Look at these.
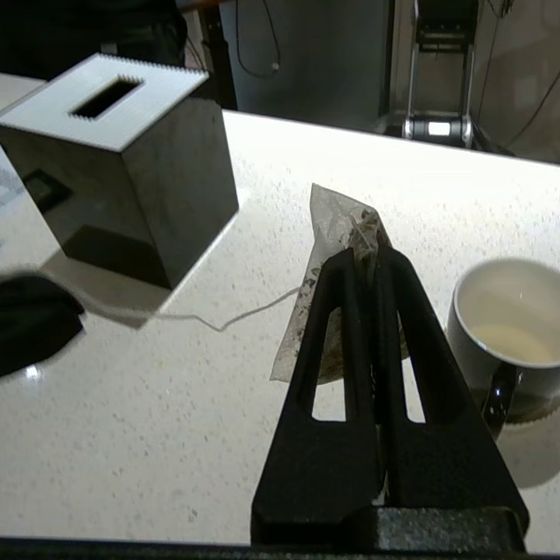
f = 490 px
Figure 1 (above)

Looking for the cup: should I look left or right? right
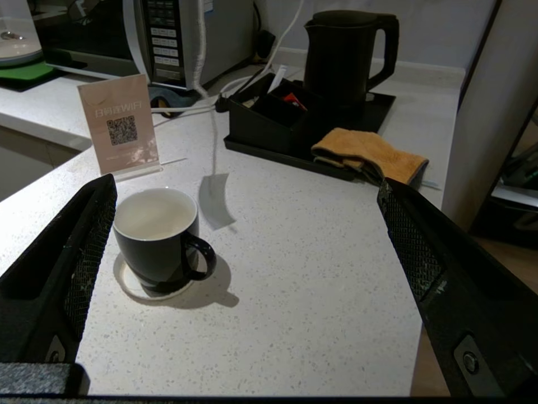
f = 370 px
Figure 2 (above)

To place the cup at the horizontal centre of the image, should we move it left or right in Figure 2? right
